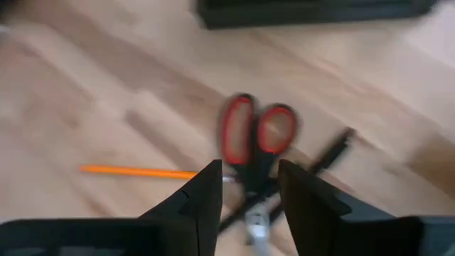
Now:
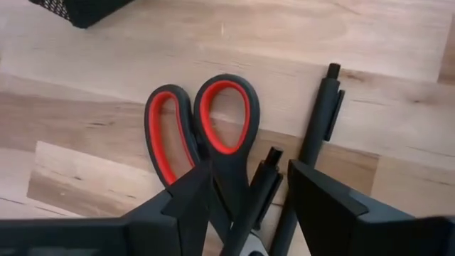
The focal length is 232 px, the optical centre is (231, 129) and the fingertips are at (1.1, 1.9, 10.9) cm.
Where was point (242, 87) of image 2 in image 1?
[293, 117]
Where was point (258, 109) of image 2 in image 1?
[296, 133]
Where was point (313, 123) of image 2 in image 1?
[325, 157]
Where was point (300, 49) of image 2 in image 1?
[339, 110]
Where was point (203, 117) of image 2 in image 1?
[261, 124]
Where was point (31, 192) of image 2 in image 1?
[127, 119]
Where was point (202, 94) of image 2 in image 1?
[267, 110]
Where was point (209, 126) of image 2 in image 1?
[262, 131]
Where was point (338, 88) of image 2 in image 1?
[344, 141]
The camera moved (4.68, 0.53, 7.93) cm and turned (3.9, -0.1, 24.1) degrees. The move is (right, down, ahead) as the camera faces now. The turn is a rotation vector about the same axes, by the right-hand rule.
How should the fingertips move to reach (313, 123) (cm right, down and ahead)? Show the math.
In image 1: (325, 157)
Lens distortion: small, but the shift is too small to rely on once the turn is undone
Estimated depth ≈ 13.0 cm
Right of the camera = (x - centre x) * depth / focal length = (313 - 231) * 13.0 / 232 = 4.6 cm
Down from the camera = (y - centre y) * depth / focal length = (123 - 129) * 13.0 / 232 = -0.3 cm
From the fingertips = (right, down, depth) - fingertips = (4.6, -0.3, 13.0) - (1.1, 1.9, 10.9) = (3.5, -2.2, 2.1) cm
Would the fingertips close on that exact spot? no
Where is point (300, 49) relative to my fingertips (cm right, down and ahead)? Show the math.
In image 1: (339, 110)
Lens distortion: small
Without the rotation = (339, 110) rotated by (-3.9, 0.1, -24.1) degrees = (325, 83)
Disparity in y = 83 - 49 = 34 px
Pixels from centre = 83 - 129 = -46 px
Depth = (focal length * move down - pixels from centre * move ahead) / disparity = (232 * 0.53 - (-46) * 7.93) / 34 = (122.96 - (-364.78)) / 34 = 487.74 / 34 = 14.3 cm
Right of the camera = (x - centre x) * depth / focal length = (300 - 231) * 14.3 / 232 = 4.3 cm
Down from the camera = (y - centre y) * depth / focal length = (49 - 129) * 14.3 / 232 = -4.9 cm
From the fingertips = (right, down, depth) - fingertips = (4.3, -4.9, 14.3) - (1.1, 1.9, 10.9) = (3.2, -6.8, 3.4) cm
Would the fingertips close on that exact spot? no
